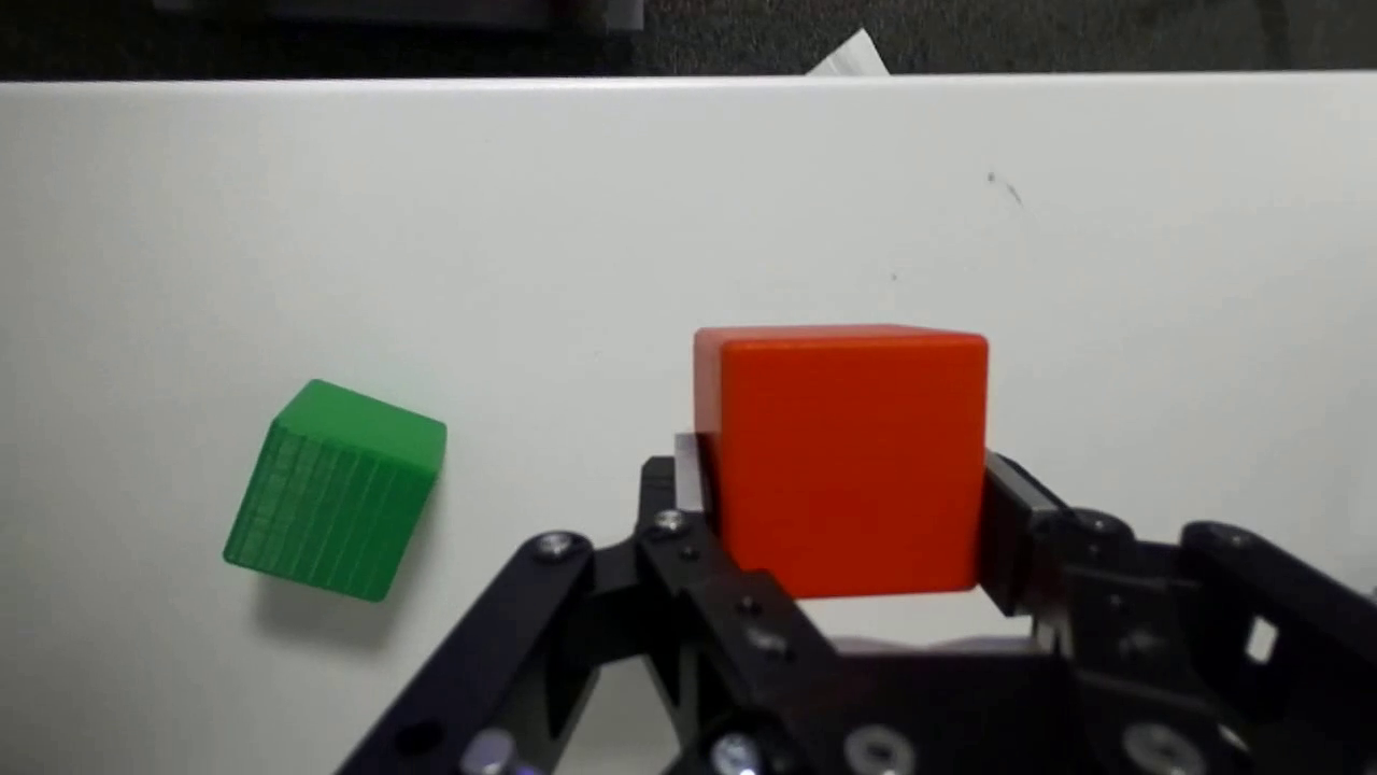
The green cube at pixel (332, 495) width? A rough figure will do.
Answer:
I'd put it at 2 in.
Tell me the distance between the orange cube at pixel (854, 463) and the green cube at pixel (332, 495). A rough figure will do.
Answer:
Roughly 6 in.
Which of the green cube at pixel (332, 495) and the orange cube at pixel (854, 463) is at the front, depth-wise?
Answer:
Should be the orange cube.
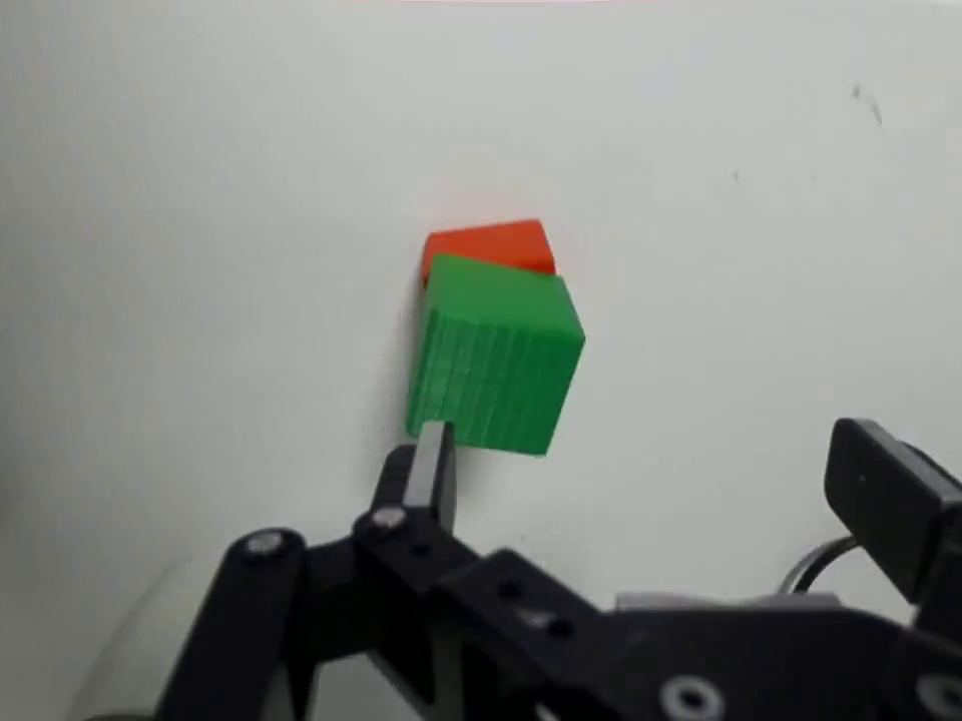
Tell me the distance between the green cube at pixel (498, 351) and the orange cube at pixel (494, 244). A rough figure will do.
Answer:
Roughly 3 in.
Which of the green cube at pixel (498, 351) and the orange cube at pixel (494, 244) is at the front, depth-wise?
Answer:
Should be the green cube.
